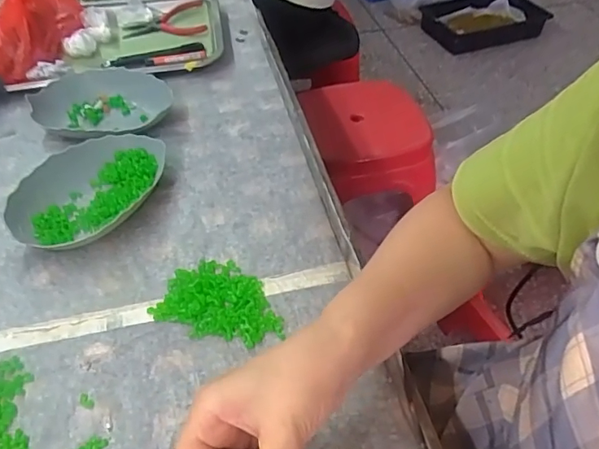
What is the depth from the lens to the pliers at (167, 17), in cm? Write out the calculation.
Edge pixels: (124, 37), (203, 0)
Actual size parallel to the image plane ~ 12.7 cm
Size in the image = sqrt((203 - 124)**2 + (37 - 0)**2) = 87 px
Focal length ~ 500 px
Depth = focal length * actual size / size in the image = 500 * 12.7 / 87 = 73.0 cm
